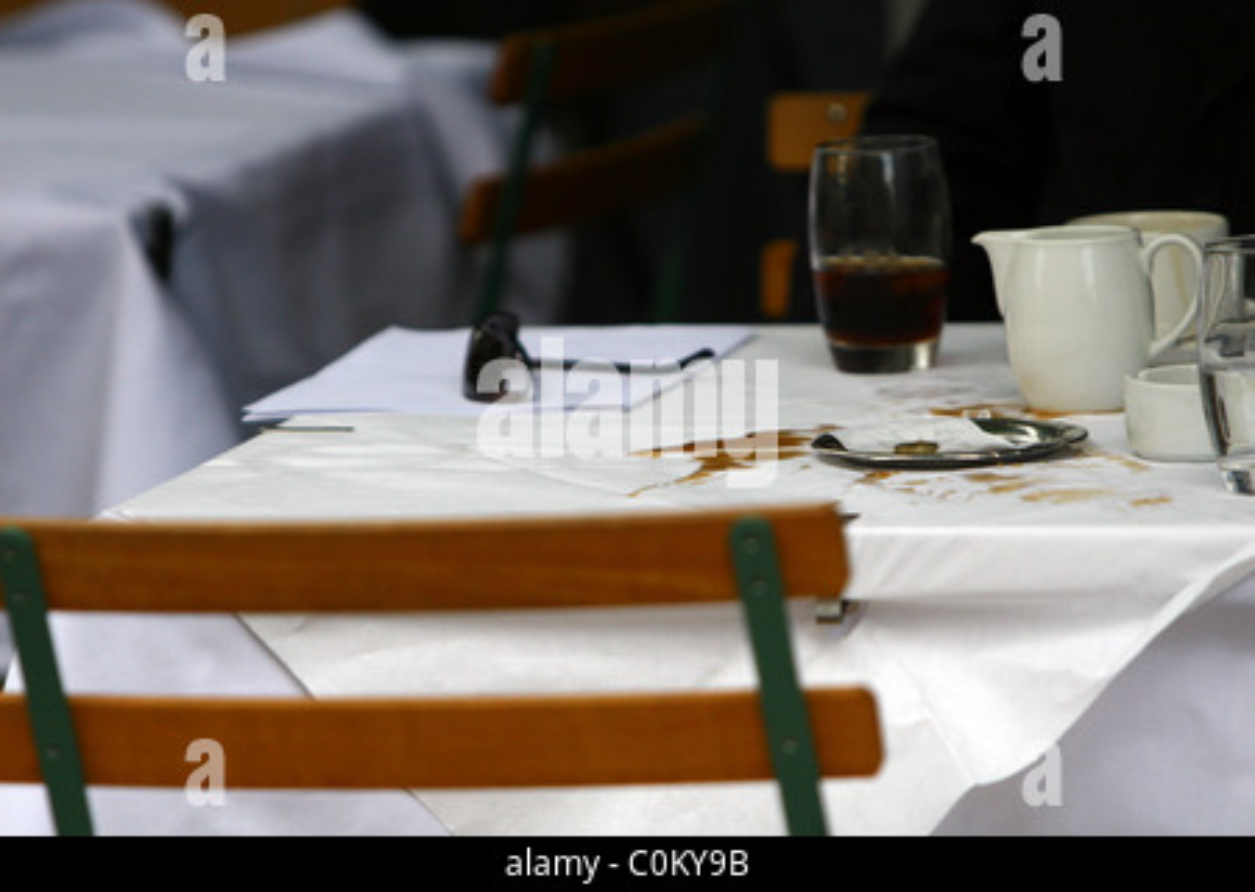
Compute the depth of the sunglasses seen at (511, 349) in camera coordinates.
Roughly 1.82 m from the viewpoint.
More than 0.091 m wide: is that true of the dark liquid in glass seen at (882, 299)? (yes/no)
No
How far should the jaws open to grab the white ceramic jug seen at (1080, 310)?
About 0.10 m.
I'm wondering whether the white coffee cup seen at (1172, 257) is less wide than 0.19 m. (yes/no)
Yes
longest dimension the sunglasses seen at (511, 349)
Maybe 0.14 m.
